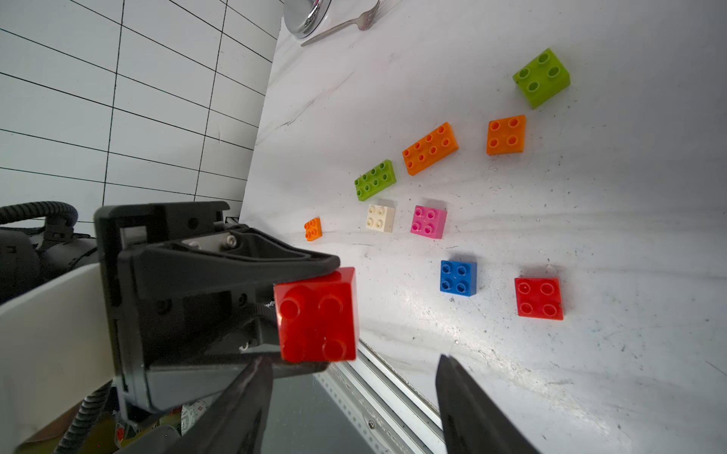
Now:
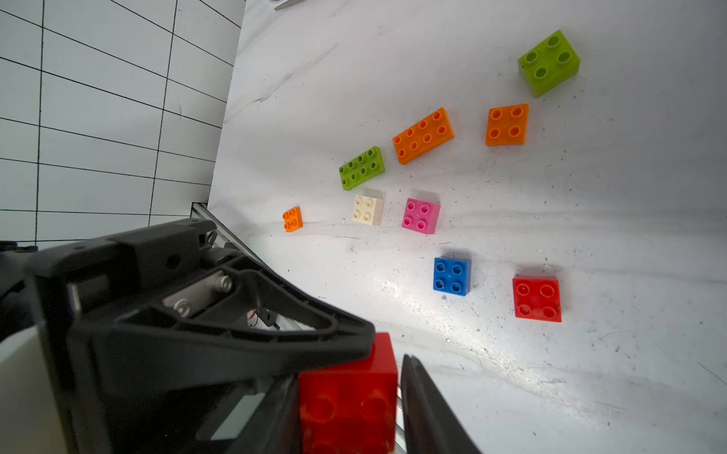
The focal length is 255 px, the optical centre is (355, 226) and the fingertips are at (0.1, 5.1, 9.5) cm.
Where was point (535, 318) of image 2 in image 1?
[537, 316]
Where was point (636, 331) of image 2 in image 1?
[641, 329]
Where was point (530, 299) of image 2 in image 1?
[531, 298]
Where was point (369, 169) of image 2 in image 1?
[381, 180]
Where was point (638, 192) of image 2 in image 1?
[633, 192]
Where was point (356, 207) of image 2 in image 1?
[369, 216]
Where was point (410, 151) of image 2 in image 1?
[418, 162]
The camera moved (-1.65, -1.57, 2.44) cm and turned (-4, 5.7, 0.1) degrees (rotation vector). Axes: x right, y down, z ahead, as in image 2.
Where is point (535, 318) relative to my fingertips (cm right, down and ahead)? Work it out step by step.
In image 1: (537, 316)
Lens distortion: small
With the camera's turn undone = (537, 316) rotated by (4, -5.7, -0.1) degrees = (498, 291)
Disparity in x = 498 - 535 = -37 px
Pixels from centre = 498 - 355 = 143 px
Depth = (focal length * move right - pixels from centre * move ahead) / disparity = (255 * (-1.65) - 143 * 2.44) / (-37) = (-420.75 - 348.92) / (-37) = -769.67 / (-37) = 20.8 cm
Right of the camera ≈ 14.8 cm
Down from the camera ≈ 7.0 cm
Offset = (right, down, depth) - fingertips = (14.8, 7.0, 20.8) - (0.1, 5.1, 9.5) = (14.7, 1.9, 11.3) cm
Is that point where the fingertips would close? no
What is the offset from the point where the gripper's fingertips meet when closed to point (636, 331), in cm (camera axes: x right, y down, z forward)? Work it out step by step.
In image 1: (641, 329)
Lens distortion: small
With the camera's turn undone = (641, 329) rotated by (4, -5.7, -0.1) degrees = (584, 300)
Disparity in x = 584 - 636 = -52 px
Pixels from centre = 584 - 355 = 229 px
Depth = (focal length * move right - pixels from centre * move ahead) / disparity = (255 * (-1.65) - 229 * 2.44) / (-52) = (-420.75 - 558.76) / (-52) = -979.51 / (-52) = 18.8 cm
Right of the camera ≈ 20.8 cm
Down from the camera ≈ 7.2 cm
Offset = (right, down, depth) - fingertips = (20.8, 7.2, 18.8) - (0.1, 5.1, 9.5) = (20.7, 2.1, 9.3) cm
Is that point where the fingertips would close? no
